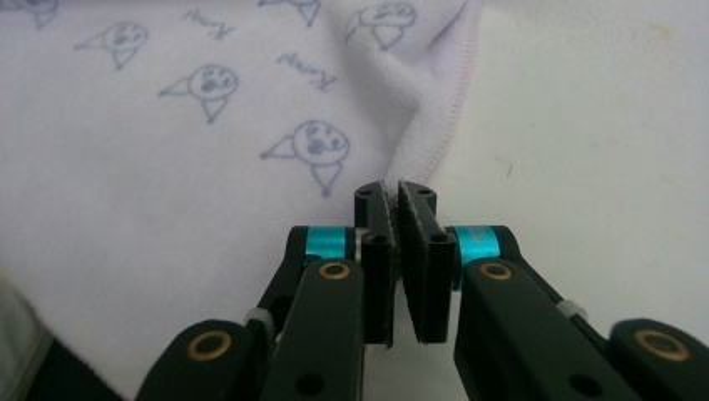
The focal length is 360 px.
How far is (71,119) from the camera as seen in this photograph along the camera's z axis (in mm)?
148

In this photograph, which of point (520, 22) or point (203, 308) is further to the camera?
point (520, 22)

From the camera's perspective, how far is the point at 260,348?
2.36 inches

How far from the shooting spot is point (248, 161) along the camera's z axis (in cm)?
12.5

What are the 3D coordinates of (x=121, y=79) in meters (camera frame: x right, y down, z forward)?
(-0.104, -0.054, 0.161)

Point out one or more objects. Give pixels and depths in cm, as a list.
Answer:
- cloth (168, 167): 13.0 cm

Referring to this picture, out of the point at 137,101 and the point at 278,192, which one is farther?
the point at 137,101

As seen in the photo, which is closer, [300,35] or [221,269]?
[221,269]

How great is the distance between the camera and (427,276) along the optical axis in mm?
75

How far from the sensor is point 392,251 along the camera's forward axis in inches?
3.02

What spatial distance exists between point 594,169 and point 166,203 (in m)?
0.143

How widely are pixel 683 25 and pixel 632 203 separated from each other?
0.093 m

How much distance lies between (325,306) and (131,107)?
0.138 m

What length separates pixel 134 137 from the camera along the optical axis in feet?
0.463

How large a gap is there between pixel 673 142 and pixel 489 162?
0.212ft

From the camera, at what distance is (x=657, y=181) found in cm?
11.8

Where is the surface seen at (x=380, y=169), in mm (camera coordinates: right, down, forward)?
(8, -10, 116)

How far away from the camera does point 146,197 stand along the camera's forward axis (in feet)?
0.401
